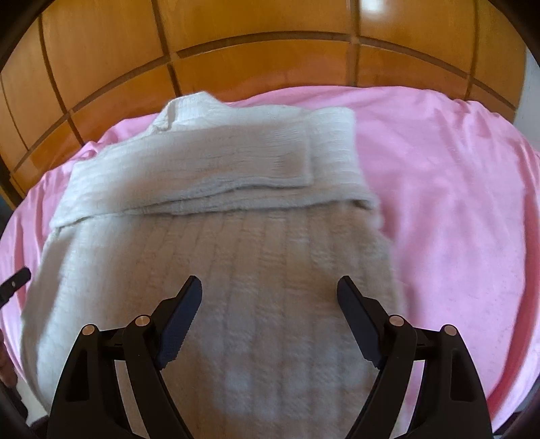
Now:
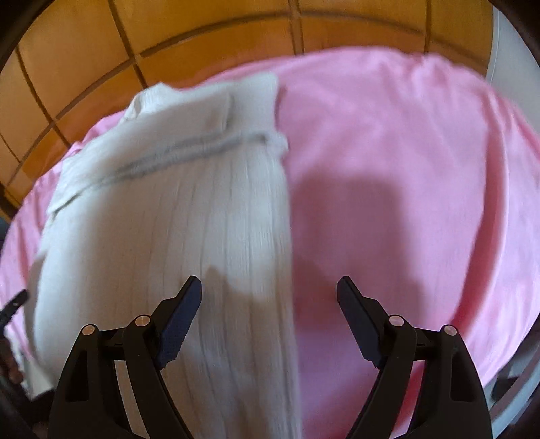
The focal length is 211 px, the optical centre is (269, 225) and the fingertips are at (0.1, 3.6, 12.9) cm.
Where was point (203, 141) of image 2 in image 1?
[281, 187]
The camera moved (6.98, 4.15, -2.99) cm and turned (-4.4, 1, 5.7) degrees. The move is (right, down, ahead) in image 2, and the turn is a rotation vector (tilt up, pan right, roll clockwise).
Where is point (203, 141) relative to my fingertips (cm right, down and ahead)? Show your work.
Same point in image 1: (281, 187)
Lens distortion: too large to triangulate
Depth ≈ 19.7 cm
Right of the camera ≈ -6.8 cm
Down from the camera ≈ -8.7 cm
From the fingertips = (right, down, depth) − fingertips = (-6.8, -8.7, 19.7) − (0.1, 3.6, 12.9) = (-6.9, -12.3, 6.8) cm
Would closing now pinch that exact spot? no
